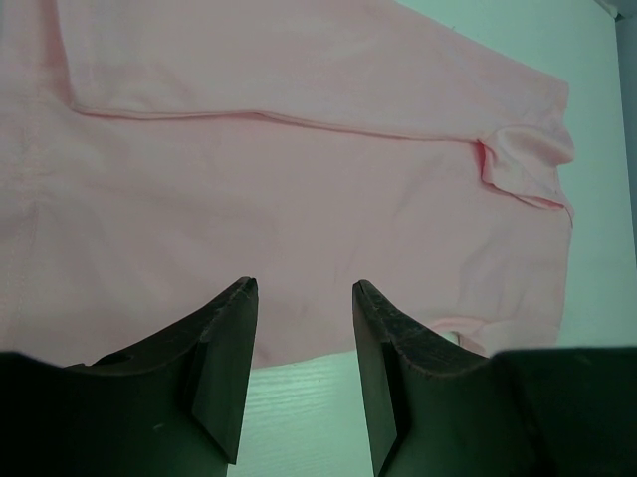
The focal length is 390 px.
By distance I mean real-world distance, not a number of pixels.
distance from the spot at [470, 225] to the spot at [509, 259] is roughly 3 inches
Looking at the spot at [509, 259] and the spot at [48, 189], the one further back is the spot at [509, 259].
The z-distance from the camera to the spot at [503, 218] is 17 inches.
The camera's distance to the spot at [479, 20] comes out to 18 inches.
